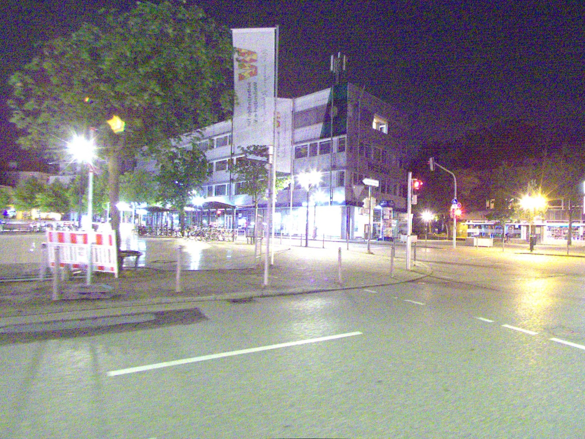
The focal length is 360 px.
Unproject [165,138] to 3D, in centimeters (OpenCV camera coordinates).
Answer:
(-347, -212, 1008)

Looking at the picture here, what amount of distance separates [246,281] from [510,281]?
7.49 m

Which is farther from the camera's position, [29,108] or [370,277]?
[370,277]

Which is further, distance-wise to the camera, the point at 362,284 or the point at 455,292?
the point at 362,284

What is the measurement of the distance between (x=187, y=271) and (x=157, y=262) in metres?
2.28

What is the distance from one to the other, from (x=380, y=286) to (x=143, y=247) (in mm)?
12324

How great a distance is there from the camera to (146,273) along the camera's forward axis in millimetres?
9154

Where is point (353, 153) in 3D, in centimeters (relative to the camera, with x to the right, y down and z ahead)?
(669, -684, 3882)

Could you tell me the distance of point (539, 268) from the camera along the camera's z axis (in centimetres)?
1353

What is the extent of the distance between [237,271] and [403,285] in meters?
4.47

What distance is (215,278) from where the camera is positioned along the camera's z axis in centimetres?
879

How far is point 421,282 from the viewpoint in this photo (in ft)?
30.4

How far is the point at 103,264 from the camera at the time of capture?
8.83m

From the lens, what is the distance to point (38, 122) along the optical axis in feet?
28.2

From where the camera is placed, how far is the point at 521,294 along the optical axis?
784 cm

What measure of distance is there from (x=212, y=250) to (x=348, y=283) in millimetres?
8974

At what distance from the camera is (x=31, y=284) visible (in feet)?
25.0

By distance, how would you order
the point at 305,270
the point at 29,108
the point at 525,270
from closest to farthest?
the point at 29,108 < the point at 305,270 < the point at 525,270

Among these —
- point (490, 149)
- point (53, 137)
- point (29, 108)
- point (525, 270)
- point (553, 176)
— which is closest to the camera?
point (29, 108)

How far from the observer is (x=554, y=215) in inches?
1765

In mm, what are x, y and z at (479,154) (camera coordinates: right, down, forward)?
(35889, -11966, 67181)

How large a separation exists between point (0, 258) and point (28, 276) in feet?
16.6

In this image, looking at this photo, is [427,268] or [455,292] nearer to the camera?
[455,292]
